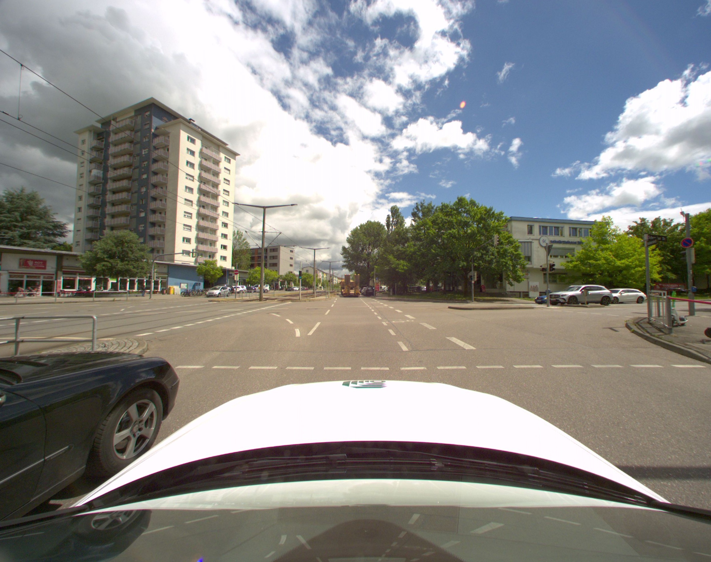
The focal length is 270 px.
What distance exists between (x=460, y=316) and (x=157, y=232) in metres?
64.5

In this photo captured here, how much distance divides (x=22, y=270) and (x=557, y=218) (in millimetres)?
72006

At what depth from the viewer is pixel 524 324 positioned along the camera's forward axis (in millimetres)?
9723

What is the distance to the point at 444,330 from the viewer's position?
28.6 feet

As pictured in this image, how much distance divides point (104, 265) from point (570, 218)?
6188 centimetres

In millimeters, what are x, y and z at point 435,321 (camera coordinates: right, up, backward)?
(3043, -1698, -10822)

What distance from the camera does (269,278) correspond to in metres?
65.9

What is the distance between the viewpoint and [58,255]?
3731cm

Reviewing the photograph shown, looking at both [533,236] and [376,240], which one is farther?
[376,240]

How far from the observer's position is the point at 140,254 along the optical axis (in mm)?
37374

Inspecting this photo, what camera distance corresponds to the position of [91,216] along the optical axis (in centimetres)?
6277

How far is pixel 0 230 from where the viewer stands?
46551 mm

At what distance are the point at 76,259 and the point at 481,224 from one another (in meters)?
58.6

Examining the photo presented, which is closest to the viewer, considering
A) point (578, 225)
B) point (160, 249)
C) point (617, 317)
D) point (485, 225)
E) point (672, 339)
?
point (672, 339)

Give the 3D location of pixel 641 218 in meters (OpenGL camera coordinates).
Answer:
(41.16, 8.84, -38.92)

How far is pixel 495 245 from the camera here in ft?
79.2

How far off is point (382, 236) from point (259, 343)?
72.7 m

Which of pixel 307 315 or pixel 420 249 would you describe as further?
pixel 420 249

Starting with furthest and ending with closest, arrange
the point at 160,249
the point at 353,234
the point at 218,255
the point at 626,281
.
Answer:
the point at 353,234
the point at 218,255
the point at 160,249
the point at 626,281

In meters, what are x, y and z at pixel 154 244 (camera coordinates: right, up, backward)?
(-42.67, 7.20, -55.15)

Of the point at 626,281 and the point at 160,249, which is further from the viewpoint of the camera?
the point at 160,249

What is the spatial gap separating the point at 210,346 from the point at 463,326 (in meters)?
7.88

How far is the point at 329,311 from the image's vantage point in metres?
15.6
